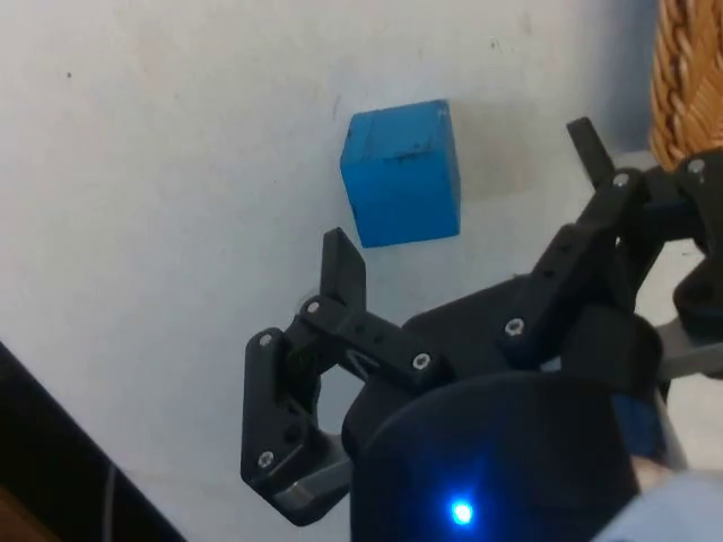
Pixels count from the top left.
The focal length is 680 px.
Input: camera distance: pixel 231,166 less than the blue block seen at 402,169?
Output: No.
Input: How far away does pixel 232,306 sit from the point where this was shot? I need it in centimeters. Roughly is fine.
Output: ~45 centimeters.
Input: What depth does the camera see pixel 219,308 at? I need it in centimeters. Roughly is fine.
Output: ~45 centimeters.
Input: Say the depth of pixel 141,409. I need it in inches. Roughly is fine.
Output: ~21 inches.
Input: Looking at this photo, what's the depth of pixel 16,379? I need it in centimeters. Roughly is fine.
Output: ~52 centimeters.
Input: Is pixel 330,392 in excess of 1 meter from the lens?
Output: No.
